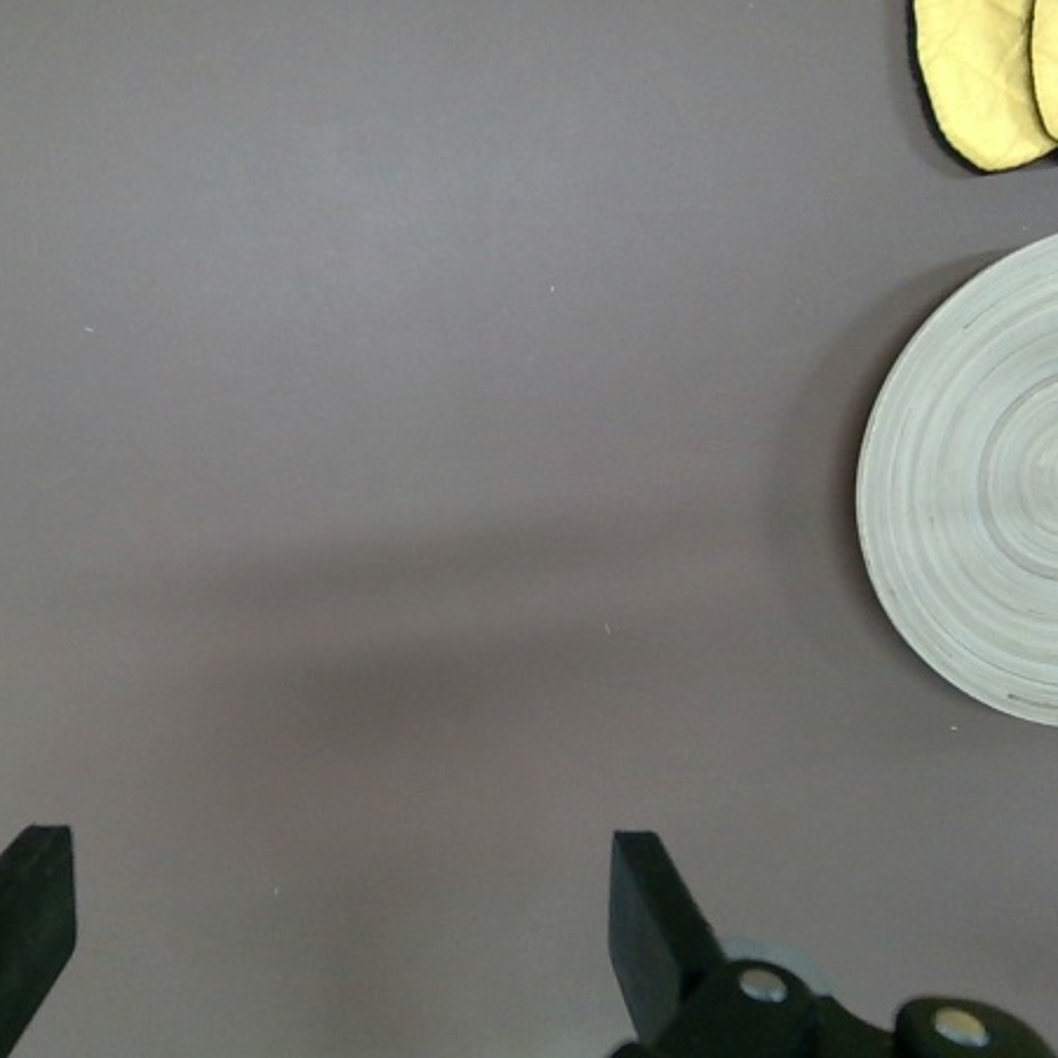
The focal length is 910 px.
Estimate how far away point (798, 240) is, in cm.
53.2
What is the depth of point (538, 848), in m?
0.596
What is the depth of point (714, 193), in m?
0.528
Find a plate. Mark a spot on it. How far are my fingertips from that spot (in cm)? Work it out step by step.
Where the fingertips would meet: at (346, 849), depth: about 16.4 cm
Plate: at (1002, 453), depth: about 53.5 cm
Forward = object depth - fingertip depth = 53.5 - 16.4 = 37.1 cm
Right of the fingertips: about 36.6 cm
Down from the fingertips: about -9.3 cm
Straight-line distance = sqrt(forward^2 + right^2 + down^2) = sqrt(37.1^2 + 36.6^2 + (-9.3)^2) = 52.9 cm
